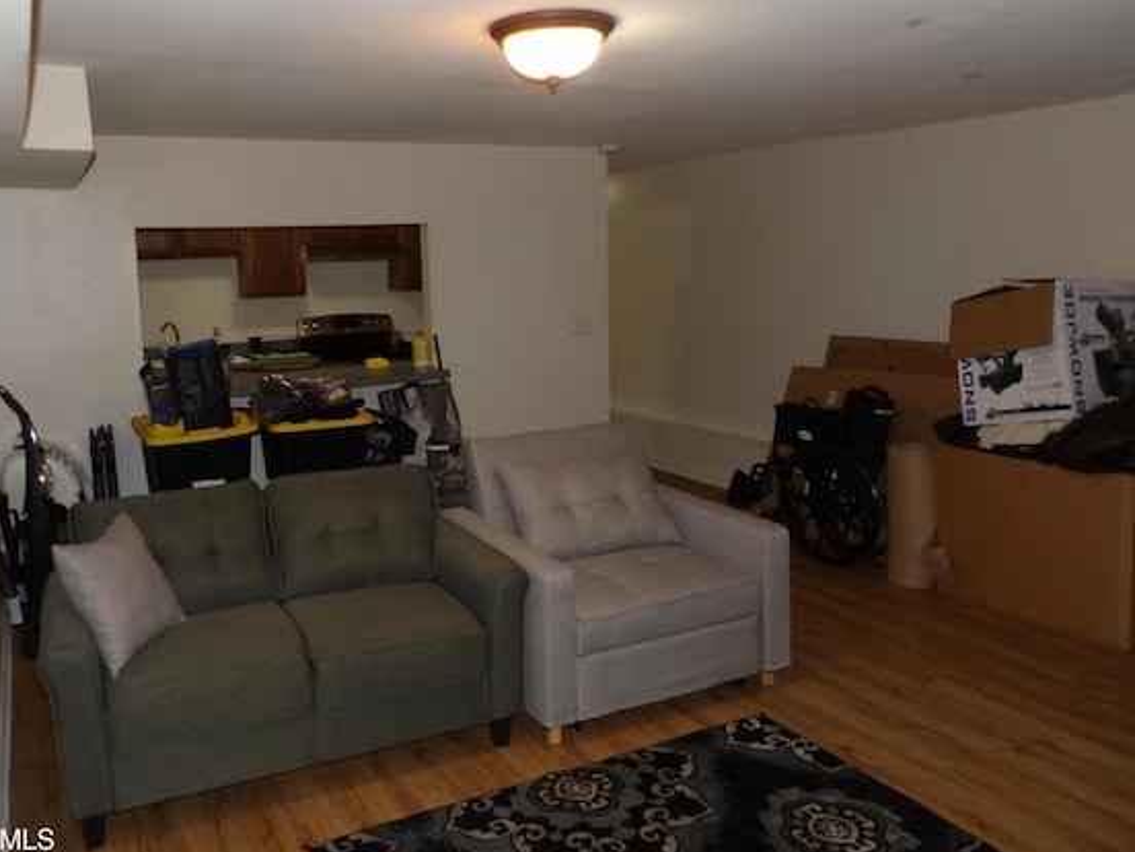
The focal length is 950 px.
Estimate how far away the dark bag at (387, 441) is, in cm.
488.7
